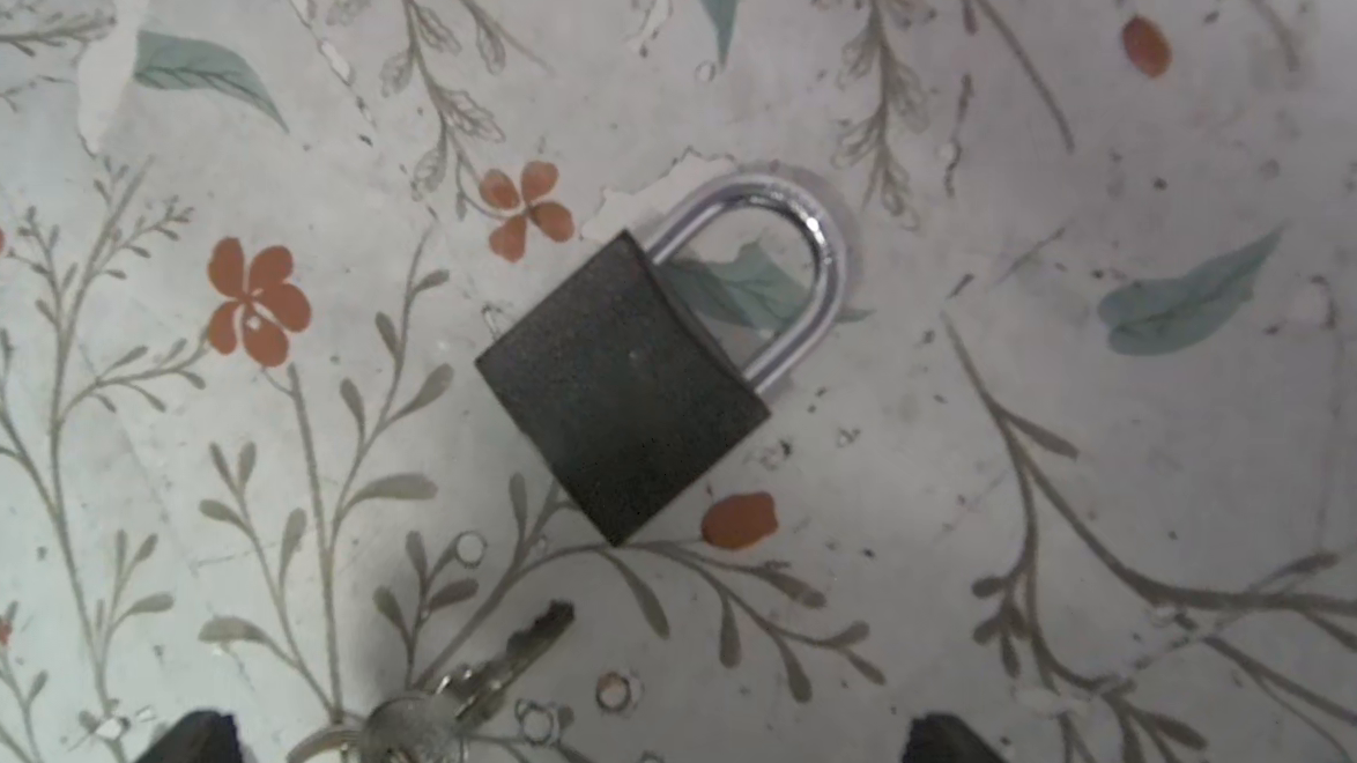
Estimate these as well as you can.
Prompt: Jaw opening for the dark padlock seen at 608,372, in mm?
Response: Probably around 31 millimeters.

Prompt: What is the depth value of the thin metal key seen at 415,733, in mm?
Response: I'd say 119 millimeters.

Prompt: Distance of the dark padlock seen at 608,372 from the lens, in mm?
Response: Around 105 millimeters.

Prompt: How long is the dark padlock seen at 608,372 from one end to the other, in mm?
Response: Around 50 millimeters long.

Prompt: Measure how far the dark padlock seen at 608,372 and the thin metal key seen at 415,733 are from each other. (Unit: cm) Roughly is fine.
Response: roughly 6 centimeters

